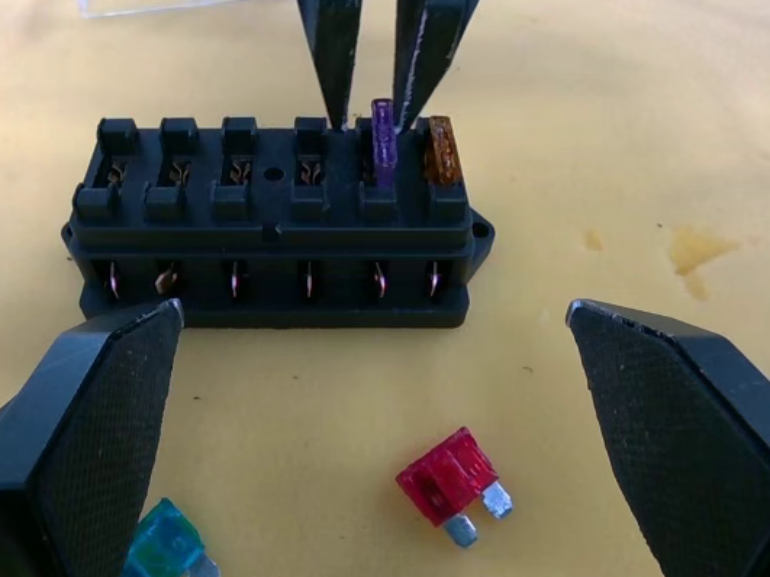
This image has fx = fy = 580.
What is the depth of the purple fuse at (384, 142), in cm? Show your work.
Real size ~ 2.0 cm
Opposite edges: (382, 99), (386, 185)
Size in pixels = sqrt((386 - 382)**2 + (185 - 99)**2) = 86 px
Depth = focal length * real size / size in pixels = 580 * 2.0 / 86 = 13.5 cm
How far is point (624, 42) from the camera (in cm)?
22.1
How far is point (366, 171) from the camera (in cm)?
14.0
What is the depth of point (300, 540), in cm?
11.7
